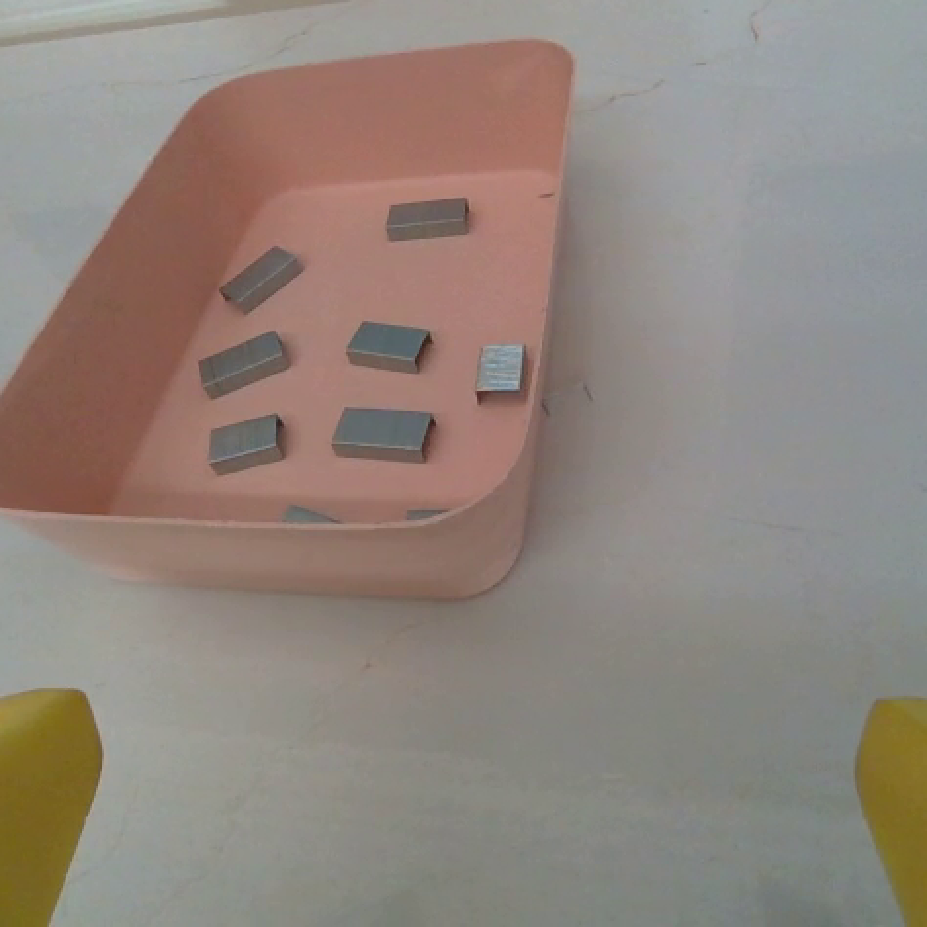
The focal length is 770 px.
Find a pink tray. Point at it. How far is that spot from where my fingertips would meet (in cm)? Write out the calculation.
Where the fingertips would meet: pixel (476, 732), depth ≈ 9.4 cm
Pink tray: pixel (294, 159), depth ≈ 27.9 cm
Ahead = object depth − fingertip depth = 27.9 − 9.4 = 18.5 cm
Right of the fingertips ≈ -6.4 cm
Down from the fingertips ≈ -14.2 cm
Straight-line distance = √(ahead² + right² + down²) = √(18.5² + (-6.4)² + (-14.2)²) = 24.2 cm
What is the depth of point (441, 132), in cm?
26.3
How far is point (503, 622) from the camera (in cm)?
17.1
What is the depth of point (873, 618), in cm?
15.6
